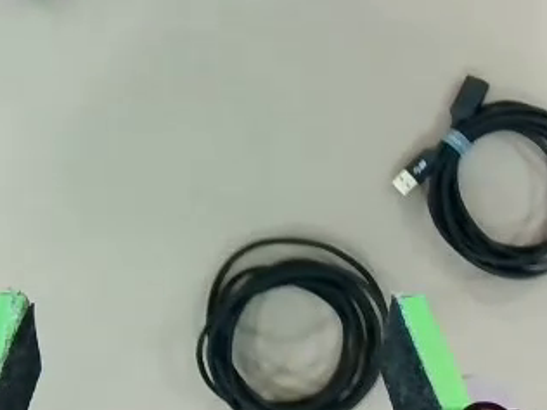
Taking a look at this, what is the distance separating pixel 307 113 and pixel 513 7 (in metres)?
0.175

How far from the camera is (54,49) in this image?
427 millimetres

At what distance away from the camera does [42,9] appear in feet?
1.400

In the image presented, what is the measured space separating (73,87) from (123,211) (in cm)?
9.8

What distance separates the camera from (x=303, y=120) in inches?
16.83

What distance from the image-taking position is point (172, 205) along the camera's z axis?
0.430 metres

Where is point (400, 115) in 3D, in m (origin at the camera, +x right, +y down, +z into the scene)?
(0.089, -0.061, 0.427)

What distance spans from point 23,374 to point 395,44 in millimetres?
366

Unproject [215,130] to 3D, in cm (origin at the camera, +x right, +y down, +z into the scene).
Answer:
(-4.0, -5.1, 42.8)

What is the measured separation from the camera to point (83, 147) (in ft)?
1.407

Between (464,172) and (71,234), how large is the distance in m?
0.282

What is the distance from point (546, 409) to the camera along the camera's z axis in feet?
1.415

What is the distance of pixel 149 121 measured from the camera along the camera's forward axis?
0.428m

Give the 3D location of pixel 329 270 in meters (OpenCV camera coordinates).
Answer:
(0.038, 0.044, 0.412)

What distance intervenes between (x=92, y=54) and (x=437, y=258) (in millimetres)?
285

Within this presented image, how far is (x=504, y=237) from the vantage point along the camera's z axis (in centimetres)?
42.8

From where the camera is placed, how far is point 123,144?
429 millimetres

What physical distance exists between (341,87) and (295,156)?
5.8 cm
